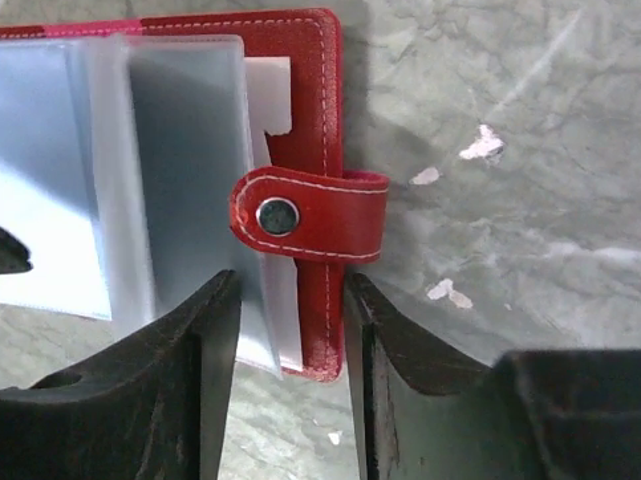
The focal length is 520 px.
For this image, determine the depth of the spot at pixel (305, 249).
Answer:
The depth is 12.4cm.
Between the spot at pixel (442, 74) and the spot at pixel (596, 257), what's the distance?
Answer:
About 5.8cm apart.
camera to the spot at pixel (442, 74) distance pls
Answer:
Roughly 12.5cm from the viewpoint.
